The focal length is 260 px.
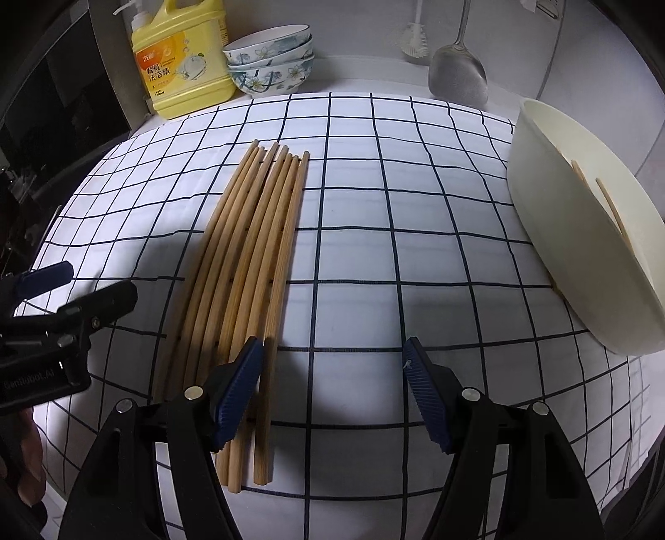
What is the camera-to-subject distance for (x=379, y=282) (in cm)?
14.3

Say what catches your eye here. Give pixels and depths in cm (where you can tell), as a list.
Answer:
- cream tub (582,258)
- white checked cloth (374,249): 15.4 cm

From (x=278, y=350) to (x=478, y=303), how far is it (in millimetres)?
118

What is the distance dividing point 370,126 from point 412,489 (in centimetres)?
29.0

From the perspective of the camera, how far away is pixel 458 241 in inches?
6.18

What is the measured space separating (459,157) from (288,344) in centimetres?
22.5

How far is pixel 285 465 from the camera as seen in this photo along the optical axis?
98mm

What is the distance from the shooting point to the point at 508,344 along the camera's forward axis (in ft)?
0.404

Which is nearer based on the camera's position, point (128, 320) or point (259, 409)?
point (259, 409)

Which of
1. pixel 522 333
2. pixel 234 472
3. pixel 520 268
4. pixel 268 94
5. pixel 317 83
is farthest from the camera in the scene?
pixel 317 83

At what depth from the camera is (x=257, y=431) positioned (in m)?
0.104

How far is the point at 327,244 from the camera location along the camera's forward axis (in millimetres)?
156

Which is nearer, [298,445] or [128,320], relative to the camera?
[298,445]

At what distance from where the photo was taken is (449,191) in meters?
0.179

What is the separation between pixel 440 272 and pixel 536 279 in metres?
0.084

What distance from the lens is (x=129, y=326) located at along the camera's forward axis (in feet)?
0.419

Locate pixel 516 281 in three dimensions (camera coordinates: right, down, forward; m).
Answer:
(0.126, -0.002, 0.143)

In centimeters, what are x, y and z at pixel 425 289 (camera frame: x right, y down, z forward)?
(5.3, 0.3, 14.1)
